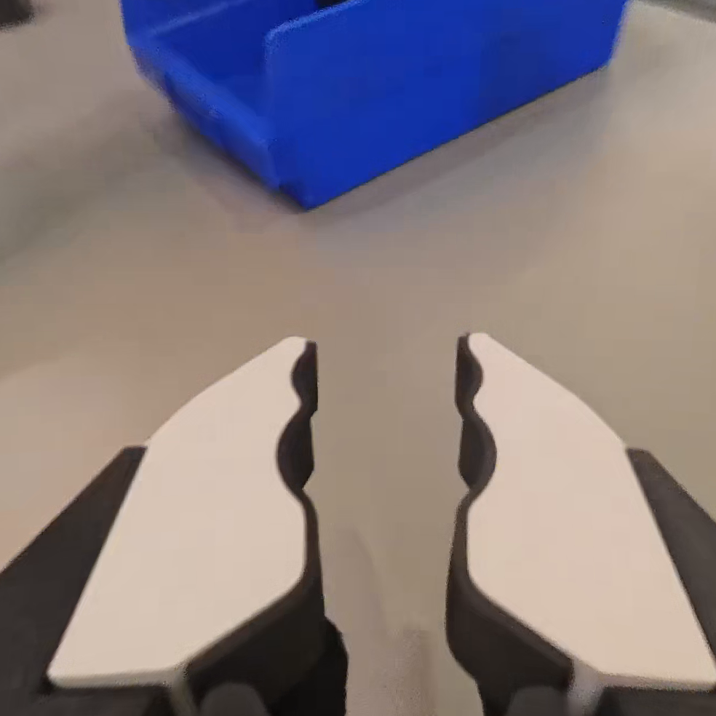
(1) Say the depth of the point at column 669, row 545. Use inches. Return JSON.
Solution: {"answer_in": 2.9}
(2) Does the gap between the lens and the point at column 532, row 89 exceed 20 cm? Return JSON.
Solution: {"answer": true}
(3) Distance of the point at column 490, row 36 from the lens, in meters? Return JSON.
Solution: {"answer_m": 0.351}
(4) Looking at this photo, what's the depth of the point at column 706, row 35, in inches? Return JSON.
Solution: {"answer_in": 17.4}
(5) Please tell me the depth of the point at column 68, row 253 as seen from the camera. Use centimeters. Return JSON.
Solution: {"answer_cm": 36.0}
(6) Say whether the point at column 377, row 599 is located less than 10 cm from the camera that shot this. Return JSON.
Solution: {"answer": false}
